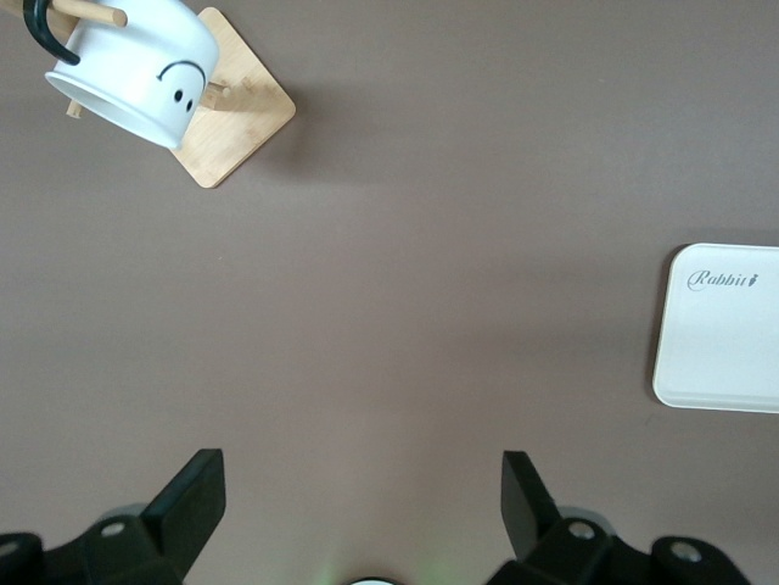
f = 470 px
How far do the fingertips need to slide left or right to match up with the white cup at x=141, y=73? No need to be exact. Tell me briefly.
16 centimeters to the left or so.
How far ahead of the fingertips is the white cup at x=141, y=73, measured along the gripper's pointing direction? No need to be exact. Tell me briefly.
The white cup at x=141, y=73 is 17 centimeters ahead.
